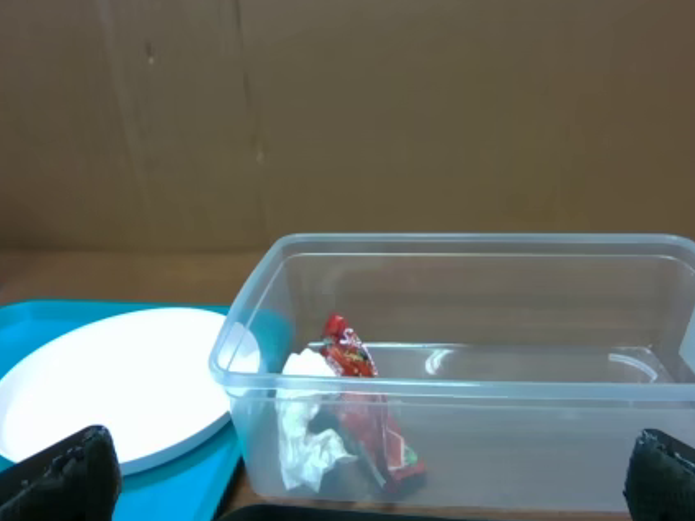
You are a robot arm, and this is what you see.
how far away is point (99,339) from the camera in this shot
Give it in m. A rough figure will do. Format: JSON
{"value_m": 0.45}

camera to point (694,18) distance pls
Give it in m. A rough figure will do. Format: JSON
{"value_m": 0.49}

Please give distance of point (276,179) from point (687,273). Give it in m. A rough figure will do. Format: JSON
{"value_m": 0.41}

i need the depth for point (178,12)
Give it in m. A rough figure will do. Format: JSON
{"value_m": 0.54}

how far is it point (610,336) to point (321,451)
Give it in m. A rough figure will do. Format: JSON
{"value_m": 0.26}

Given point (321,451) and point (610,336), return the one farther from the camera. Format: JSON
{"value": "point (610,336)"}

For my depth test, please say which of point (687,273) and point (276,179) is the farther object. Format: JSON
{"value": "point (276,179)"}

